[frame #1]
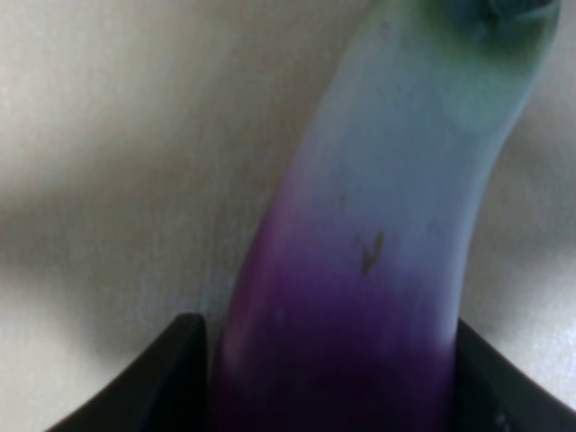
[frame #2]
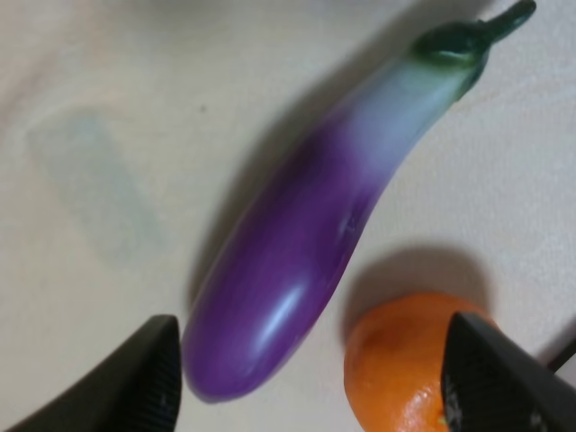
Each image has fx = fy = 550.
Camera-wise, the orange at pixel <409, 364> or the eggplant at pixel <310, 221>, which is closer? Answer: the eggplant
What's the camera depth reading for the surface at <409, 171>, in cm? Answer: around 20.6 cm
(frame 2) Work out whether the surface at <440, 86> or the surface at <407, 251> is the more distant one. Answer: the surface at <407, 251>
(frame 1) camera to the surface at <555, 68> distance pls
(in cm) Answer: around 10.4 cm
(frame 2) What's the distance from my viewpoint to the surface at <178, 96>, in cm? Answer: around 19.9 cm
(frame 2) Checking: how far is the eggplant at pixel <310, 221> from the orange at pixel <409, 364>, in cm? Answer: around 7.1 cm
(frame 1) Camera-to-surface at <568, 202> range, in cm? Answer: around 10.9 cm
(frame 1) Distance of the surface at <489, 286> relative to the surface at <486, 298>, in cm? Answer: around 0.3 cm
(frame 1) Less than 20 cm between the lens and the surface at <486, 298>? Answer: yes
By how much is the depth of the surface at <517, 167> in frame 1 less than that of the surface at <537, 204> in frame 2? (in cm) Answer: 10.0 cm
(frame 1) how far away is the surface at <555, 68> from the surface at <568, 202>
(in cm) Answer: around 2.6 cm
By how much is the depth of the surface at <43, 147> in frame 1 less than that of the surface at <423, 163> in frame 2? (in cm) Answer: 9.2 cm
